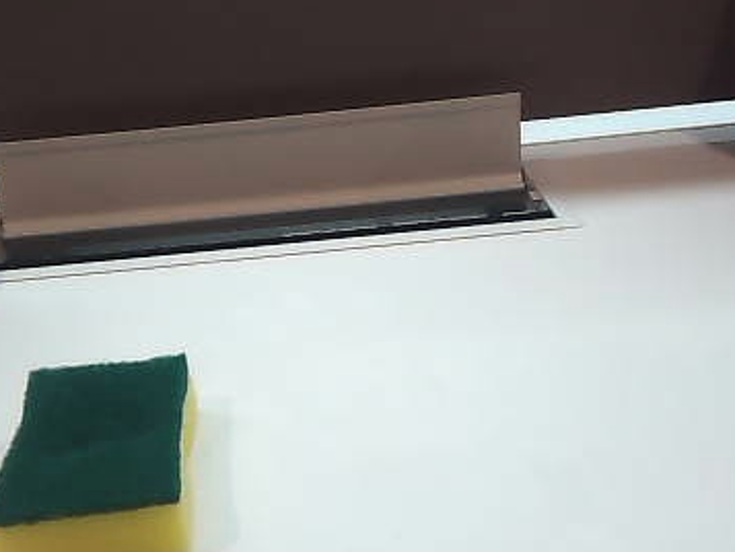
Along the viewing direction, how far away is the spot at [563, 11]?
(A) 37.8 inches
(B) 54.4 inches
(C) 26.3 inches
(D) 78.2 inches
C
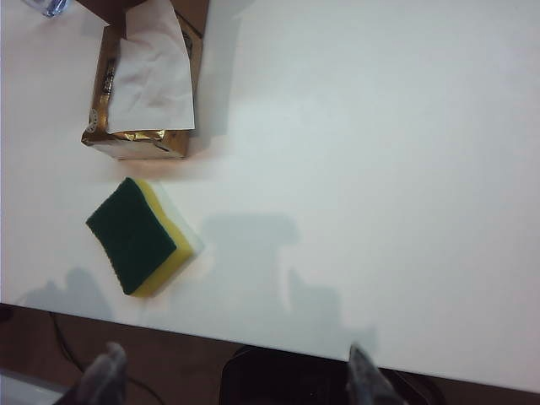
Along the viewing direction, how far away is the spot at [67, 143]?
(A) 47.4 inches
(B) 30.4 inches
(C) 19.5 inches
C
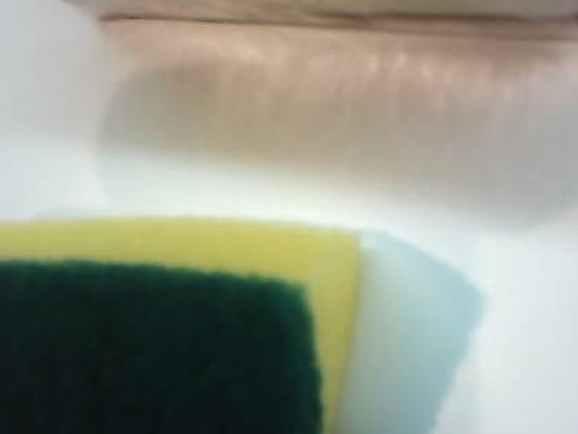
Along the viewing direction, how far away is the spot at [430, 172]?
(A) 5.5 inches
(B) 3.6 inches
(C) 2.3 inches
B
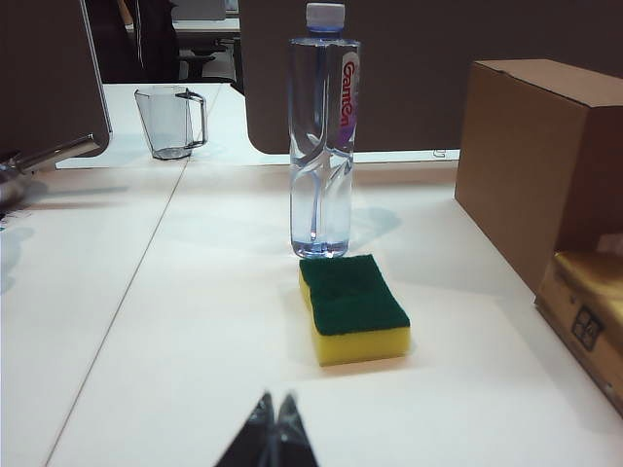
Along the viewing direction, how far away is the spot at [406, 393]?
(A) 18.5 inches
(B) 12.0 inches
B
